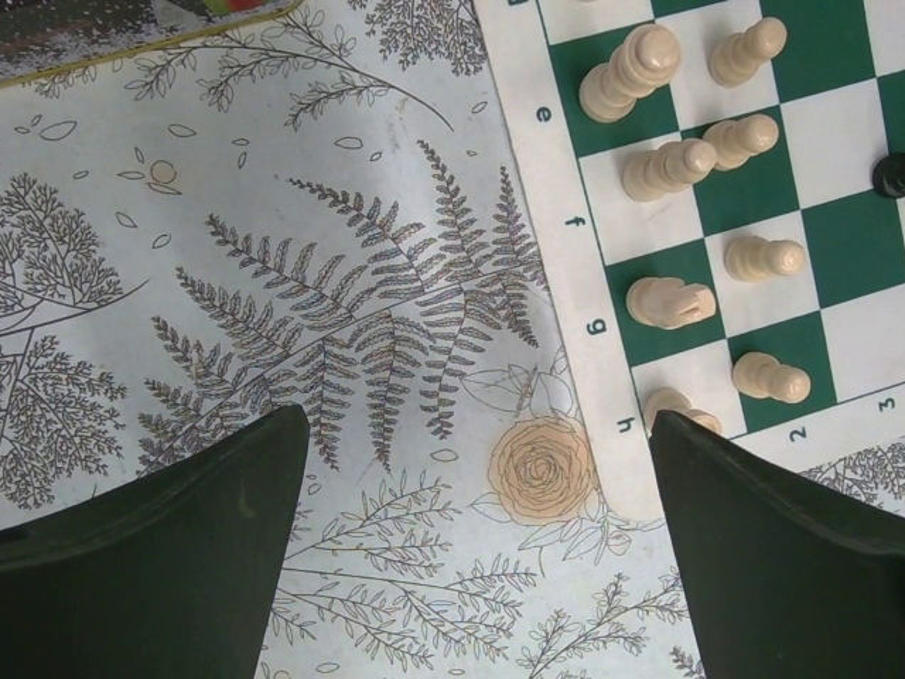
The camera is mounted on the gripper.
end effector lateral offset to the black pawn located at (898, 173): Right by 14.3 cm.
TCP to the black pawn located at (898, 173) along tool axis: 9.9 cm.
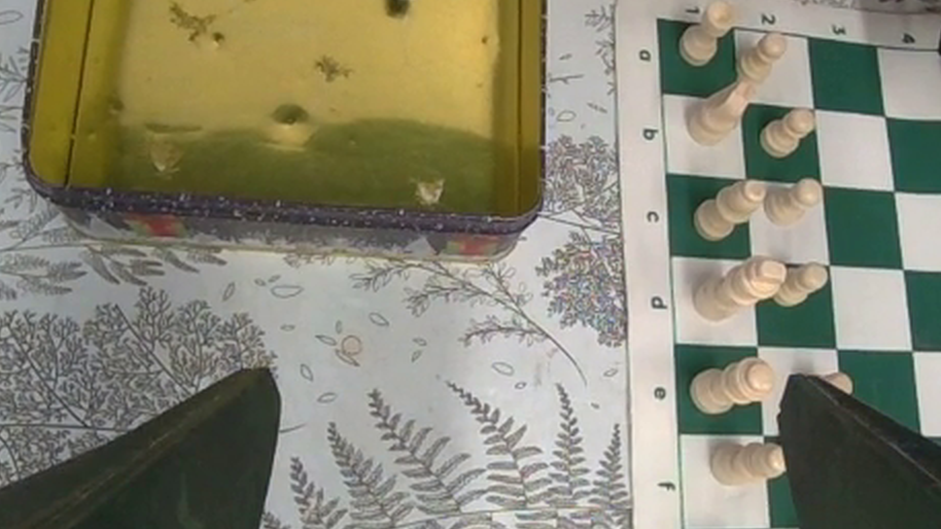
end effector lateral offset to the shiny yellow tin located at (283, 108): Left by 10.1 cm.
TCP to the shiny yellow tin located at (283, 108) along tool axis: 19.4 cm.
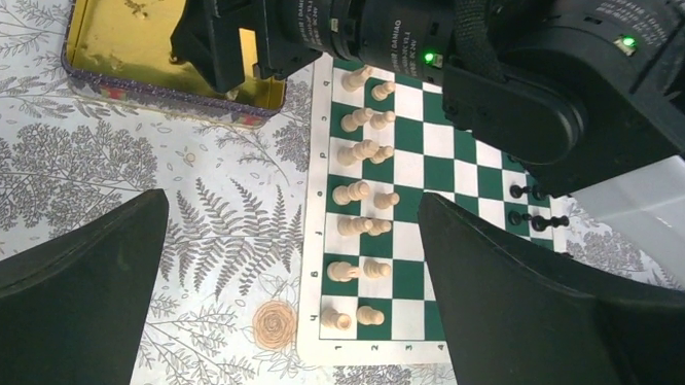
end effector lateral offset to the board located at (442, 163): Right by 15.5 cm.
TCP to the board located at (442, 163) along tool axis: 21.3 cm.
